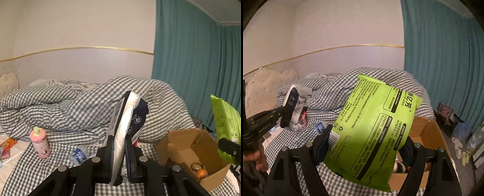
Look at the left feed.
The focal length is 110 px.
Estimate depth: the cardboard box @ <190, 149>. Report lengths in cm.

approximately 49.6 centimetres

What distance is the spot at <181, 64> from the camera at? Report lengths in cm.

approximately 146.7 centimetres

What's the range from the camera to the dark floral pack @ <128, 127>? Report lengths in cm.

approximately 11.3 centimetres

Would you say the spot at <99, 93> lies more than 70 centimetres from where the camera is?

no

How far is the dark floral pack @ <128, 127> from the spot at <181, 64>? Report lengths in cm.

approximately 175.0 centimetres

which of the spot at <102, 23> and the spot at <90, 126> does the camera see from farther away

the spot at <102, 23>

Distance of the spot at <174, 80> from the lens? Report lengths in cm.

approximately 153.8 centimetres

